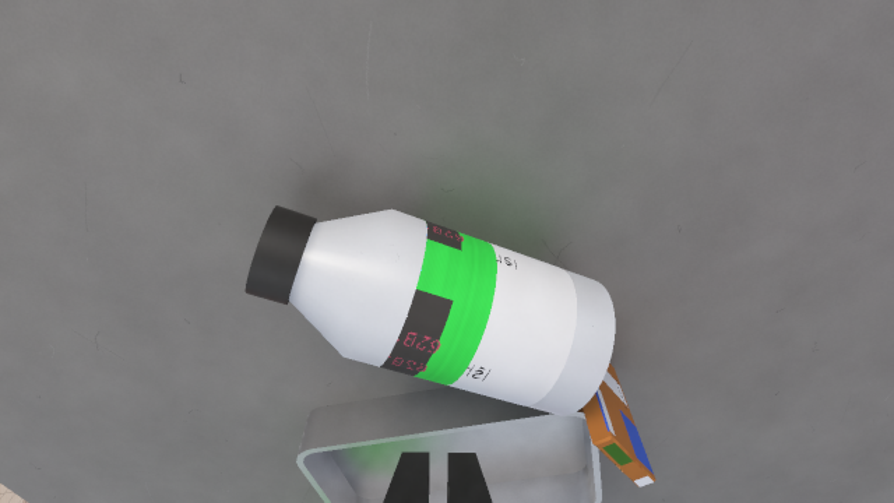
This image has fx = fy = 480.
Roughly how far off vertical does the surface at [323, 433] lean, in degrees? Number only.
0
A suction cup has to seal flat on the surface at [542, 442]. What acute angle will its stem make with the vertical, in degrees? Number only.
0
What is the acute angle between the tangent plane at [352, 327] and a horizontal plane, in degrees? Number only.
29
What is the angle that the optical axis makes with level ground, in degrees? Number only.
54
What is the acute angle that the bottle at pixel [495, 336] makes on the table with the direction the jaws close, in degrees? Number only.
22
